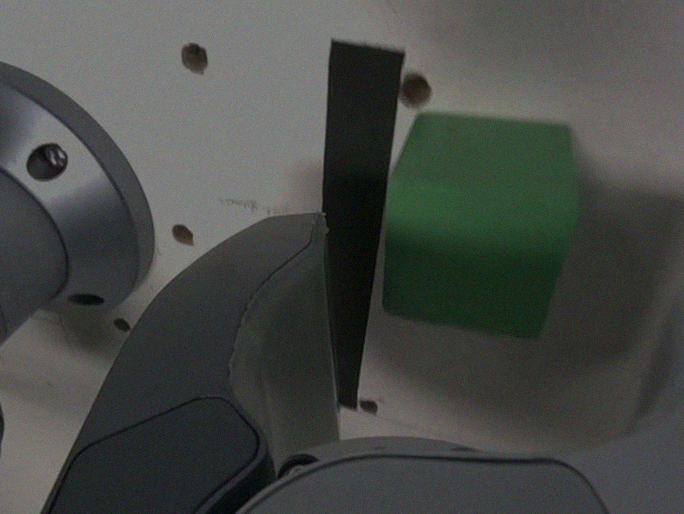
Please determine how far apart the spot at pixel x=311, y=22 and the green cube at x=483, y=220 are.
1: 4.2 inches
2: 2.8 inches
2: 2.8 inches
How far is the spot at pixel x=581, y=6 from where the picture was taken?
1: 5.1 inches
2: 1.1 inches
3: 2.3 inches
1: 5.1 inches
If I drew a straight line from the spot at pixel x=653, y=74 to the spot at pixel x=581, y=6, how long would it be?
0.9 inches
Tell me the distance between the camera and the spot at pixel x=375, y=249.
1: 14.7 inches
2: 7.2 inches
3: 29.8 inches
2: 7.2 inches
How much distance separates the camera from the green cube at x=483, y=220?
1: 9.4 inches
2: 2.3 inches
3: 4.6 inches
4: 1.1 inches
3: 4.6 inches
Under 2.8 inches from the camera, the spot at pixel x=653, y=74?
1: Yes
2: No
2: No
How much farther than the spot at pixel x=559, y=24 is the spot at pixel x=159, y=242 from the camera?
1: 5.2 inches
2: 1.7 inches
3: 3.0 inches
3: 3.0 inches
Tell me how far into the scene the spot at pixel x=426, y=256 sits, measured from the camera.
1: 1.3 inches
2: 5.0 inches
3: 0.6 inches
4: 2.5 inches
2: 5.0 inches
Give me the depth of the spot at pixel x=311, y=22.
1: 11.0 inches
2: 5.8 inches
2: 5.8 inches
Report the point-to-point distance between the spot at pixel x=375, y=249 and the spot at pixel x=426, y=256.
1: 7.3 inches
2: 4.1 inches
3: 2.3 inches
3: 2.3 inches
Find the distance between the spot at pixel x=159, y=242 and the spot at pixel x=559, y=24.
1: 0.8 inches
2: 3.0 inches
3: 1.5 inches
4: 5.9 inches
4: 5.9 inches
